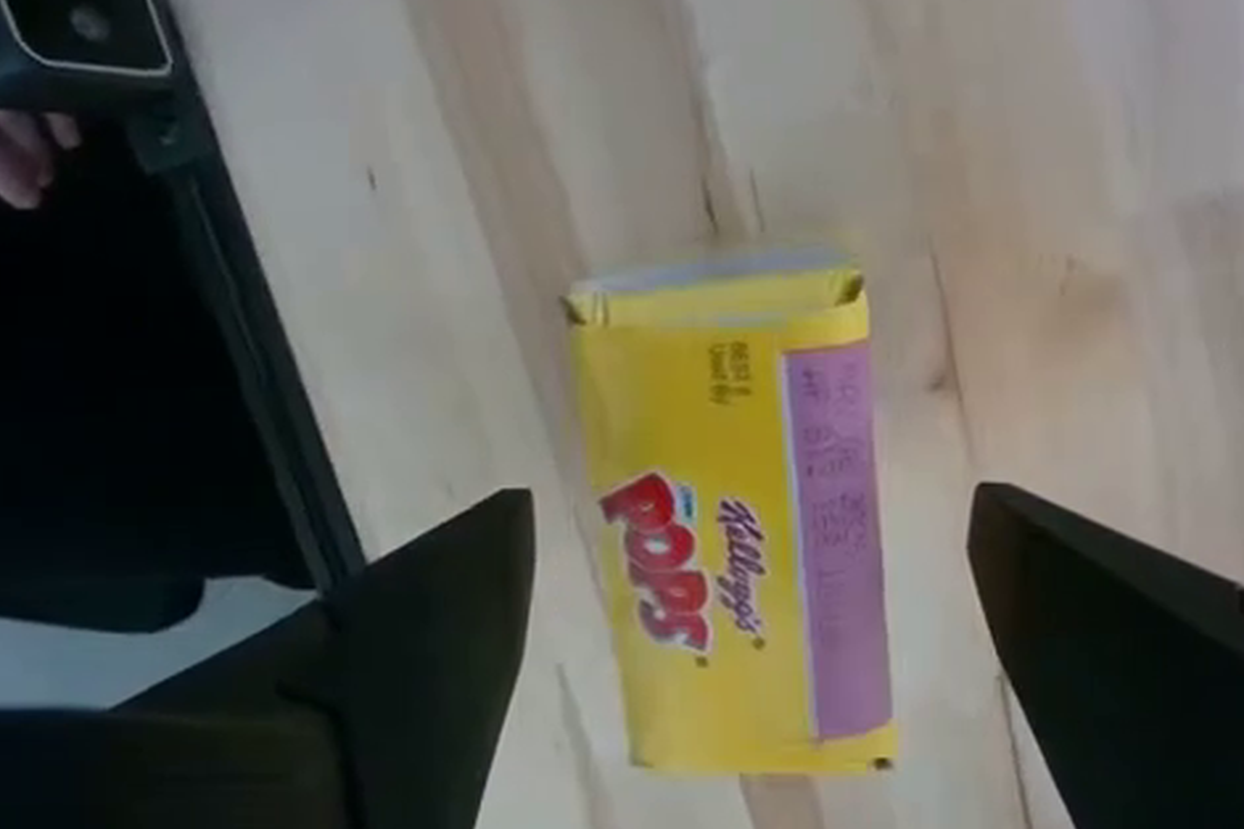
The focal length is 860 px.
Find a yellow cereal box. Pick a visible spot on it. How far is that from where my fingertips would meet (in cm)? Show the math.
Where the fingertips would meet: pixel (776, 536), depth ≈ 10.9 cm
Yellow cereal box: pixel (738, 550), depth ≈ 10.9 cm
Ahead = object depth − fingertip depth = 10.9 − 10.9 = 0.0 cm
Right of the fingertips ≈ -0.5 cm
Down from the fingertips ≈ 0.2 cm
Total distance = √(ahead² + right² + down²) = √(0.0² + (-0.5)² + 0.2²) = 0.5 cm
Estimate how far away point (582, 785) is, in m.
0.270
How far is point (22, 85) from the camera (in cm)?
19.7
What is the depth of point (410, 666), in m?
0.070
